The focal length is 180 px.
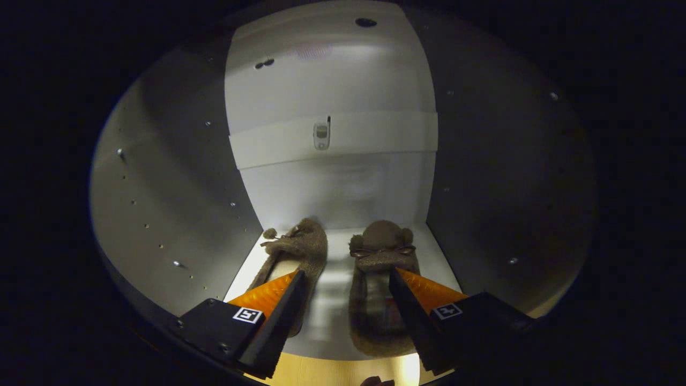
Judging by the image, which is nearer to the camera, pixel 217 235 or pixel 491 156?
pixel 491 156

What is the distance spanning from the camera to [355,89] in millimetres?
206

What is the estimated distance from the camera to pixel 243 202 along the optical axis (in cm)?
28.6

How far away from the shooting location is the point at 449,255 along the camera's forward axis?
223 mm

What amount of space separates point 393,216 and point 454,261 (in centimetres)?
15.0

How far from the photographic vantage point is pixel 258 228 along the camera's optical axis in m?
0.33

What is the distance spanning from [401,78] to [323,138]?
16.4cm

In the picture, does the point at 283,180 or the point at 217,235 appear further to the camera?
the point at 283,180

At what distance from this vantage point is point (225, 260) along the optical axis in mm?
213

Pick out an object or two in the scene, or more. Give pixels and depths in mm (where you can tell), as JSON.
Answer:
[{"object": "shoe cabinet", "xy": [161, 177]}, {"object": "small metal fitting", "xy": [321, 136], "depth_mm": 246}]

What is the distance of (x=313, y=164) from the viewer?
271 mm

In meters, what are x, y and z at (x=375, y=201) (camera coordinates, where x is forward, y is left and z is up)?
(0.302, -0.050, -0.003)

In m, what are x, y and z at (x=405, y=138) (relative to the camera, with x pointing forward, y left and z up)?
(0.240, -0.088, 0.107)

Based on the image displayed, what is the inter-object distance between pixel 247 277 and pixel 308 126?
0.29 meters

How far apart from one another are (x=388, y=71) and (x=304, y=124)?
16.1 cm

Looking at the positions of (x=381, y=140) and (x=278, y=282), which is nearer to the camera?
(x=278, y=282)

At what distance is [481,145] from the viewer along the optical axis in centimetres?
13.7

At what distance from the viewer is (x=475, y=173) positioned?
15.8cm
